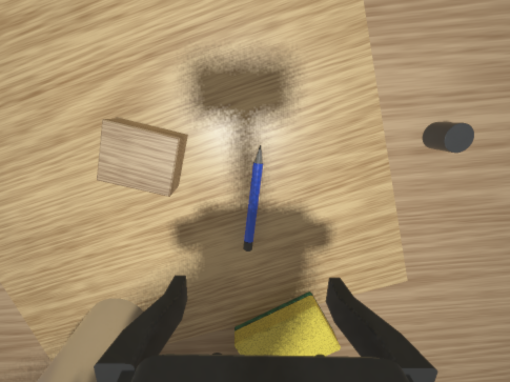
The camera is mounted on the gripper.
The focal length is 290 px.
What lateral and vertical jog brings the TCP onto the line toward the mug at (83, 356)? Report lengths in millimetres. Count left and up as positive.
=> (+146, -109)
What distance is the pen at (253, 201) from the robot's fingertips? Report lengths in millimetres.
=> 131
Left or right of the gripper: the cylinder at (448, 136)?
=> right
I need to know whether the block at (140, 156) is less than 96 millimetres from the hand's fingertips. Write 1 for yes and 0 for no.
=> 0
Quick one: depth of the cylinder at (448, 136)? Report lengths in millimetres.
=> 244
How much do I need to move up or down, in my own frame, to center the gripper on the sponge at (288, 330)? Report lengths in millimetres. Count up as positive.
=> -133
